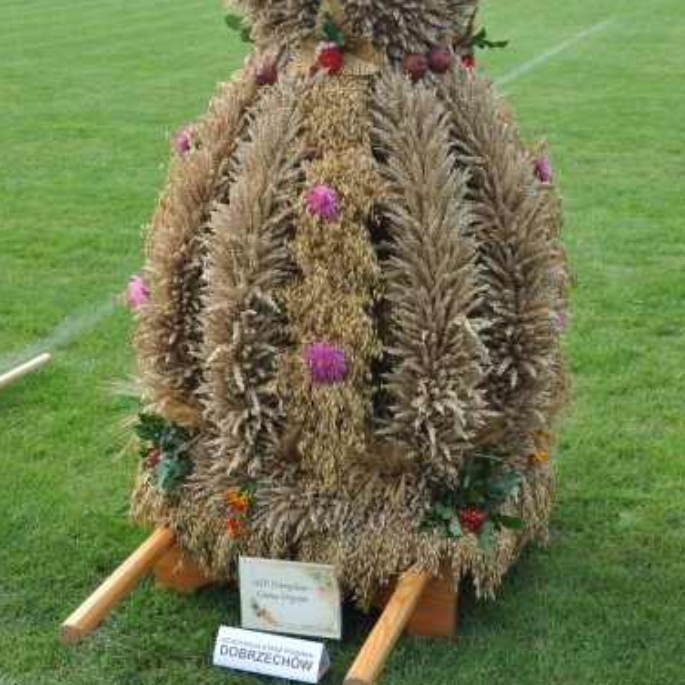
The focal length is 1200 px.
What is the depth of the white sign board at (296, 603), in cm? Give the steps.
Edges: (239, 598), (341, 598)
Physical size ≈ 29.2 cm
Size in the image = 341 − 239 = 102 px
Depth = focal length × physical size / size in the image = 1200 × 29.2 / 102 = 343.5 cm
